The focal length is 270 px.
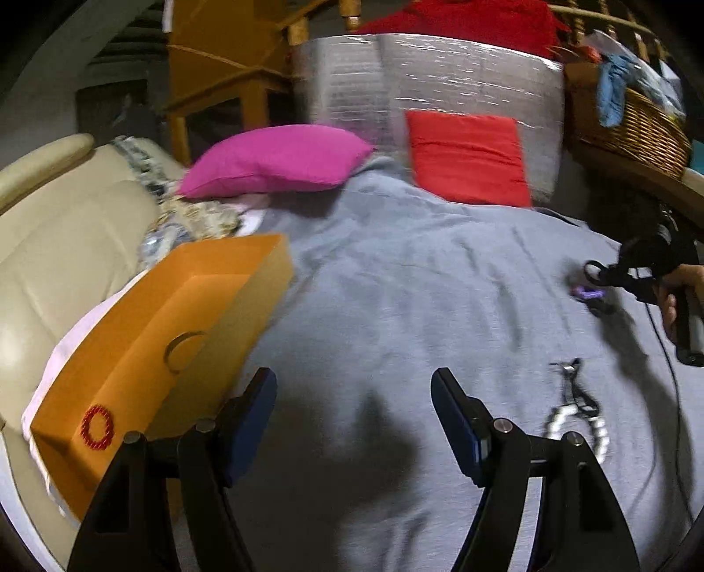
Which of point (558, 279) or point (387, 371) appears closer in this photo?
point (387, 371)

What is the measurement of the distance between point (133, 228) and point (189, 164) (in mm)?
485

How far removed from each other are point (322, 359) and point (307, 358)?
1.4 centimetres

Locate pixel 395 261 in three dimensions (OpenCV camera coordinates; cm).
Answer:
(6.2, -5.8, 37.4)

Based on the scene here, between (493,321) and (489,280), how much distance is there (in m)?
0.08

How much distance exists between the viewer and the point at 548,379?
19.1 cm

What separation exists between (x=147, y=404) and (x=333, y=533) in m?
0.21

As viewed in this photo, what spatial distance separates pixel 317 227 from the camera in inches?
19.64

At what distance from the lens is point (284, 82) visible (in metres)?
0.72

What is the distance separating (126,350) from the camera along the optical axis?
0.26m

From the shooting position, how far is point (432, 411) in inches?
7.52

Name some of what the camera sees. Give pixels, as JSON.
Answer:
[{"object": "red bead bracelet", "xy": [97, 428]}]

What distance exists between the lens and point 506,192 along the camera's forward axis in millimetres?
674

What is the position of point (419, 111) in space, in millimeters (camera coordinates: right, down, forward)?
(234, -659, 743)

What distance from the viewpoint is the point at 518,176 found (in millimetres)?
673

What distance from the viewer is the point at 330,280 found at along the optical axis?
0.34 metres

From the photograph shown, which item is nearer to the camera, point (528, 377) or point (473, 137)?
point (528, 377)

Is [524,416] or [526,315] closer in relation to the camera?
[524,416]
